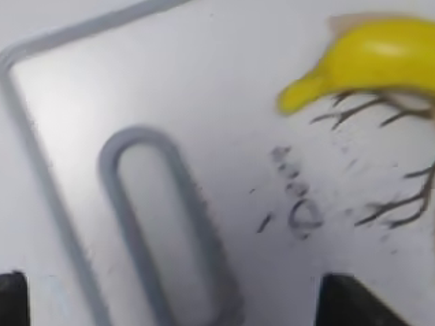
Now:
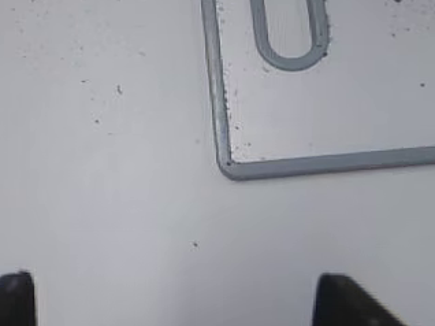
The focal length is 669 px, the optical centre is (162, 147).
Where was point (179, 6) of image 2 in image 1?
[58, 297]
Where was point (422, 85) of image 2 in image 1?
out of view
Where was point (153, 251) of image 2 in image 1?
out of view
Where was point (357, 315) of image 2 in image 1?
on the gripper
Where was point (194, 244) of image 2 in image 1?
out of view
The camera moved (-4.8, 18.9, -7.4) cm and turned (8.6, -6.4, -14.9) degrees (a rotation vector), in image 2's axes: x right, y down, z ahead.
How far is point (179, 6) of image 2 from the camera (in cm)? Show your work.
Match in image 1: (58, 297)
Lens distortion: small
Corrected for the turn = (58, 297) rotated by (-8.6, 6.4, 14.9) degrees = (81, 379)
Shift in y = 379 − 6 = 373 px
Pixels from centre = 379 − 147 = 232 px
Depth = (focal length × move down − pixels from centre × move ahead) / shift = (669 × 18.9 − 232 × (-7.4)) / 373 = (12644.1 − (-1716.8)) / 373 = 14360.9 / 373 = 38.5 cm
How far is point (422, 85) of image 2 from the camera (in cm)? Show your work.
Match in image 1: out of view, so can't triangulate
Estimated depth ≈ 36.2 cm
